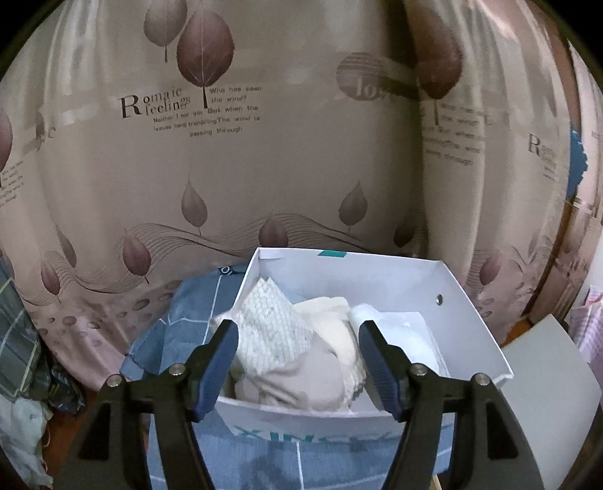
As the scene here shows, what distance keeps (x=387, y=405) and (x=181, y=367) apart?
3.08 inches

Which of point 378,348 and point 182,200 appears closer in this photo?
point 378,348

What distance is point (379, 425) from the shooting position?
0.149 meters

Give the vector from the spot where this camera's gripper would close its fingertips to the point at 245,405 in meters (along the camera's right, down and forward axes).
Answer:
(-0.036, 0.066, 0.005)

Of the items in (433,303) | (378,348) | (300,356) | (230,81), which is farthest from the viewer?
(433,303)

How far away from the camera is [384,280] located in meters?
0.340

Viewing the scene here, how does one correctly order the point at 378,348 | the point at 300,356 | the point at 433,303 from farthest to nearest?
1. the point at 433,303
2. the point at 300,356
3. the point at 378,348

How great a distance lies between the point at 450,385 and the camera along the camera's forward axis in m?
0.064

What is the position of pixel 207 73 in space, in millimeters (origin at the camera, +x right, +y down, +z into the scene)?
(-131, -273, 236)

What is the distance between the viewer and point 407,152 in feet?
1.061

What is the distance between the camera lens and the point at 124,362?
1.213 feet

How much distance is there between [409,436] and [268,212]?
398mm

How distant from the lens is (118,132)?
25.5cm

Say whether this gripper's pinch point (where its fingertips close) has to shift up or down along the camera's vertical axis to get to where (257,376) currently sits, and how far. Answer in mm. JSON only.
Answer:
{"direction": "down", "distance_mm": 50}

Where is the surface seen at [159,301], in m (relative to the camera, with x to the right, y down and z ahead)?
(-0.307, 0.092, 0.446)

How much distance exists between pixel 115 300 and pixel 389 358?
1.671 feet

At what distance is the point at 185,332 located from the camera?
314 millimetres

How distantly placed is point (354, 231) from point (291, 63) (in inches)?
12.71

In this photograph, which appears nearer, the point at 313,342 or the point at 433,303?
the point at 313,342

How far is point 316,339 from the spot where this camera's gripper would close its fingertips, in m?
0.089

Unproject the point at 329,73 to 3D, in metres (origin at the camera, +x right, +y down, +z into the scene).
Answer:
(0.046, -0.264, 0.246)

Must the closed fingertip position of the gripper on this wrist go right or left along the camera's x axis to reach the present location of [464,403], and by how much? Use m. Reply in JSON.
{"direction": "right", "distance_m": 0.061}

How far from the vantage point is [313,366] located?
184 mm

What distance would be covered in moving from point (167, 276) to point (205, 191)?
20.6 cm

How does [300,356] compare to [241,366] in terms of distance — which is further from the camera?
[300,356]

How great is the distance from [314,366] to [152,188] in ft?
1.254

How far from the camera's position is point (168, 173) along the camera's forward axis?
0.333 m
